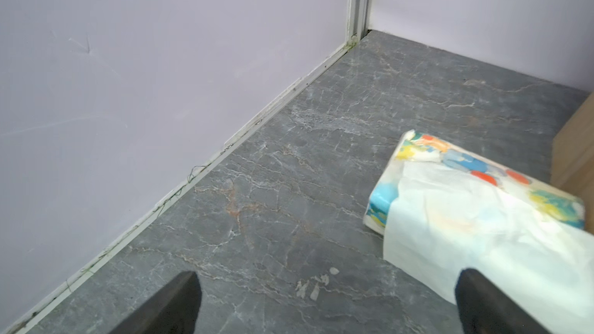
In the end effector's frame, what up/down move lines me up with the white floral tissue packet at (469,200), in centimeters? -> down: 3.0
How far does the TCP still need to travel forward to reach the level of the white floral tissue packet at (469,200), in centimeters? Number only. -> 8.3
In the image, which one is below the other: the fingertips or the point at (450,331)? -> the point at (450,331)
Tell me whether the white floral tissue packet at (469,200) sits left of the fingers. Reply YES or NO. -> NO
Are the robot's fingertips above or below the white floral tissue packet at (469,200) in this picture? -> below
